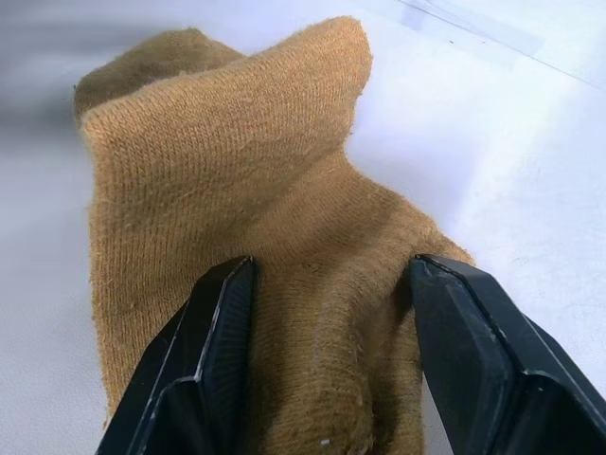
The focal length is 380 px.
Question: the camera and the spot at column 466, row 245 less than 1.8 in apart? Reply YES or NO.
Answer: NO

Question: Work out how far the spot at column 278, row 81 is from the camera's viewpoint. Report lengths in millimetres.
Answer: 91

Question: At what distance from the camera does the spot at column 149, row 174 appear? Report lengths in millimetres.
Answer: 77

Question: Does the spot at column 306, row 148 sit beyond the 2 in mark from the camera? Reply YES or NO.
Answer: YES

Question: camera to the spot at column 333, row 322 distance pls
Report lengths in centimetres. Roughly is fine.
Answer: 8

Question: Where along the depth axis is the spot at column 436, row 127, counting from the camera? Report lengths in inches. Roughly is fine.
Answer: 6

